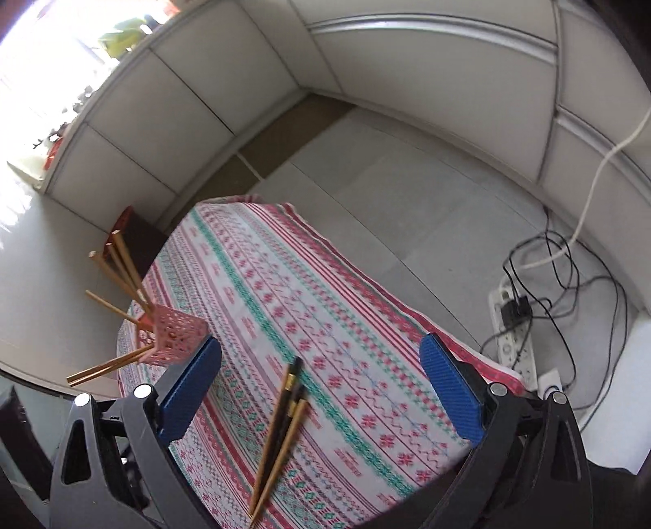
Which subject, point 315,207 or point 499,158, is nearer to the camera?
point 499,158

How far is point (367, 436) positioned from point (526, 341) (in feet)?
1.187

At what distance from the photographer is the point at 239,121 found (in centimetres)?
100.5

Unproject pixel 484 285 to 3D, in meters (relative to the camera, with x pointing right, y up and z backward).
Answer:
(0.340, -0.034, -0.441)

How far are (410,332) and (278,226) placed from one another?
24.9 cm

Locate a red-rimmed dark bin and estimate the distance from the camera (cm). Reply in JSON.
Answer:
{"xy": [134, 236], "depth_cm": 83.1}

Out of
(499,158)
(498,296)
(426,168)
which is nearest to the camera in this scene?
(498,296)

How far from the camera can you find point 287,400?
0.857 ft

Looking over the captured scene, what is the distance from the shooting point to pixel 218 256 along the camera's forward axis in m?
0.425

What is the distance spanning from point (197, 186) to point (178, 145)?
254 mm

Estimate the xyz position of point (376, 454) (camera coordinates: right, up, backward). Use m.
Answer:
(0.056, -0.188, -0.198)

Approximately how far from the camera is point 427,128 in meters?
0.620

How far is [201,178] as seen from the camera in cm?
110.8

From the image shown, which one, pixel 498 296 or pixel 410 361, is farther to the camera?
pixel 498 296

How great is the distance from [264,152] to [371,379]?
104.5 centimetres

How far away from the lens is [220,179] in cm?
108.1

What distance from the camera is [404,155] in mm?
665

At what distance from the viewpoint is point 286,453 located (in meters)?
0.234
